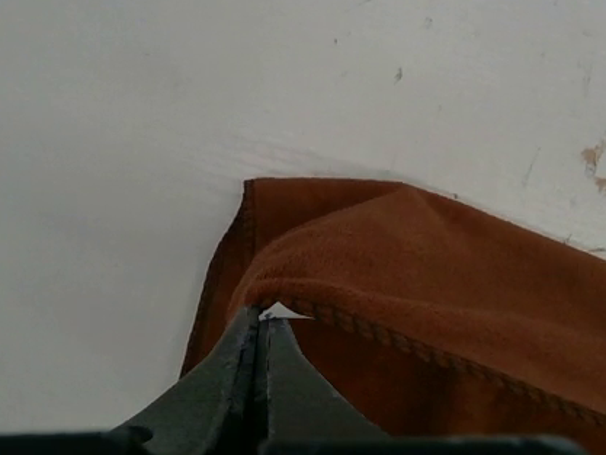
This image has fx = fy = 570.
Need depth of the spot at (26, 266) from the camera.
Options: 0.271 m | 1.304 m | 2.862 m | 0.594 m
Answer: 0.271 m
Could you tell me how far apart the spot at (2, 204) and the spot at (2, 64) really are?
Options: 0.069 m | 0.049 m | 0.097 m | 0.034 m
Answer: 0.069 m
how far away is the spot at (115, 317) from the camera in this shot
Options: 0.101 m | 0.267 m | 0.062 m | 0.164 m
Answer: 0.267 m
